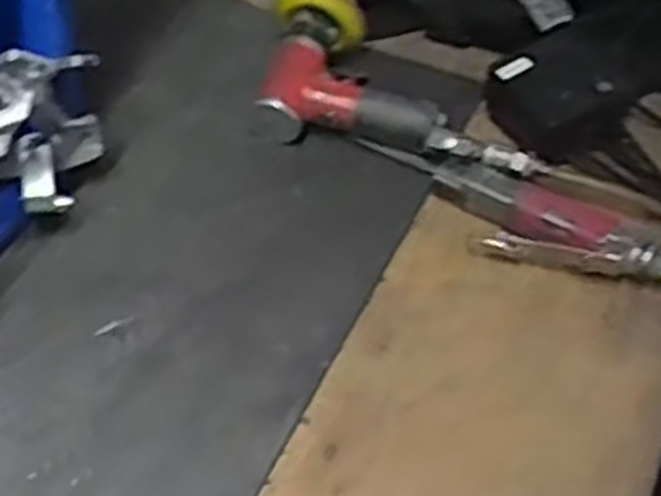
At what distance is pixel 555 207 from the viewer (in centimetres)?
69.1

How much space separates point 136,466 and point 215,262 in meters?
0.156

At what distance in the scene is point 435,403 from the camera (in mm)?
627

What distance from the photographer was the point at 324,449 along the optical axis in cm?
59.9

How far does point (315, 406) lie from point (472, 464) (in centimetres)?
9.6

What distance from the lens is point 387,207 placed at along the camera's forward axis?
28.47 inches

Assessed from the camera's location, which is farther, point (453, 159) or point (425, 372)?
point (453, 159)

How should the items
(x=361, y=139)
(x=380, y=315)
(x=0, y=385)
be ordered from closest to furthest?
(x=0, y=385) → (x=380, y=315) → (x=361, y=139)

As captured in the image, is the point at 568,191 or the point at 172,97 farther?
the point at 172,97

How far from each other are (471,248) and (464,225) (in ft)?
0.075

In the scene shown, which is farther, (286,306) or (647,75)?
(647,75)

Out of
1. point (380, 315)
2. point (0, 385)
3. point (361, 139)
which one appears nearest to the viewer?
point (0, 385)

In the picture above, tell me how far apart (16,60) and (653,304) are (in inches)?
16.54

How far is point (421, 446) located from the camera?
0.607 meters

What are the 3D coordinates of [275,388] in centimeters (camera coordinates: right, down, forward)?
(-3.3, 8.5, 62.6)

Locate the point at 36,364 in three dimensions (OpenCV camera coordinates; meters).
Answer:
(-0.177, 0.070, 0.614)

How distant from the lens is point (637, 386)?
643 mm

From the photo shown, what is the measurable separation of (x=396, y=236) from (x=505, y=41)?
221 millimetres

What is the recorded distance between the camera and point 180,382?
61.6 cm

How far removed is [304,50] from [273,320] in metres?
0.210

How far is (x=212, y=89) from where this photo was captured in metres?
0.798

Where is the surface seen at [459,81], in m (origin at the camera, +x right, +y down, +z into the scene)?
(0.101, -0.131, 0.820)

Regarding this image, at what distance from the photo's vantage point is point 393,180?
0.737 metres
